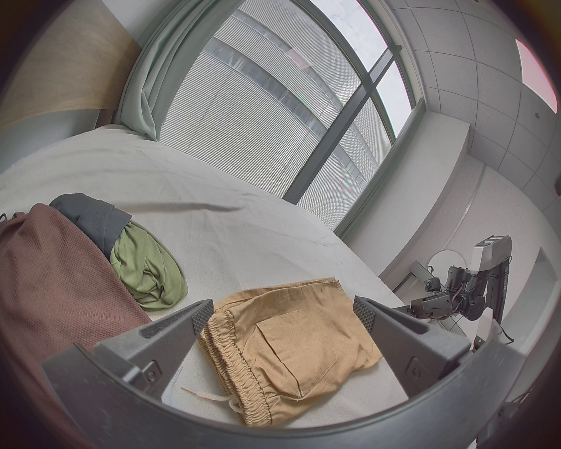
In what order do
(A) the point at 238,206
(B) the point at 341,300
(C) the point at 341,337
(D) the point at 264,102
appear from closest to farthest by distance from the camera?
(C) the point at 341,337 → (B) the point at 341,300 → (A) the point at 238,206 → (D) the point at 264,102

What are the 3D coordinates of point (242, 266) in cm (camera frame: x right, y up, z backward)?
(-8.7, -9.5, -33.6)

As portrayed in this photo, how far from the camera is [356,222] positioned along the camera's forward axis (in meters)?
2.011

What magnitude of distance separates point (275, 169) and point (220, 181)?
27.51 inches

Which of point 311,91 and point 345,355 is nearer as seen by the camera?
point 345,355

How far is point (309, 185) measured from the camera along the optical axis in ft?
4.969

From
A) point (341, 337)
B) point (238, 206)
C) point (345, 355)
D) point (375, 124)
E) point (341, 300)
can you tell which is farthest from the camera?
point (375, 124)

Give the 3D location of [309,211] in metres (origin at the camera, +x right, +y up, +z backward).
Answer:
(0.345, 0.159, -1.764)

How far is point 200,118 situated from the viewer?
795 mm

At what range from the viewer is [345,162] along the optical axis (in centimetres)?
156.2

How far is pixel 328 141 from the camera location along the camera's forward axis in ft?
4.371

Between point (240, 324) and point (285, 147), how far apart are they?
1350mm

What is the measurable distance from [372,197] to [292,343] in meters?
2.166

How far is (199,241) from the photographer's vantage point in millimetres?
311

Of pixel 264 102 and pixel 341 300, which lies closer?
pixel 341 300

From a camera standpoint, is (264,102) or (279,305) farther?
(264,102)

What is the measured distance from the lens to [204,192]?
523 millimetres

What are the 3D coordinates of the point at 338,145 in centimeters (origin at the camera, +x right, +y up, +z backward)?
(60.2, 82.4, -140.3)

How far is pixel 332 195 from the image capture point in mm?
1761

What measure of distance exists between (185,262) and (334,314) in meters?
0.354

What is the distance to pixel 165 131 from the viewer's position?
728 millimetres

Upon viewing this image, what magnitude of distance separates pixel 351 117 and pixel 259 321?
1.738 meters

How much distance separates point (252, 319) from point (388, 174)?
2.368 m
